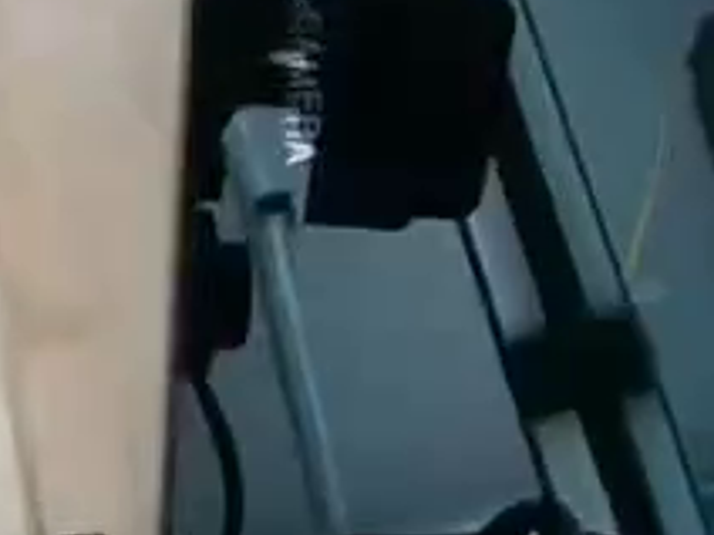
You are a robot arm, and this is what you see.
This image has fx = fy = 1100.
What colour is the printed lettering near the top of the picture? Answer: The lettering is white.
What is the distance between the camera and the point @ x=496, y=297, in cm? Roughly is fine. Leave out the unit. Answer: 13
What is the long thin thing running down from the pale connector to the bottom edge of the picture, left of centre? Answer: It looks like a cable attached to the pale plug.
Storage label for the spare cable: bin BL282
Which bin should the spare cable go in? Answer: The spare cable should go in bin BL282.
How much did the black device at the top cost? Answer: Can't tell from the photo.
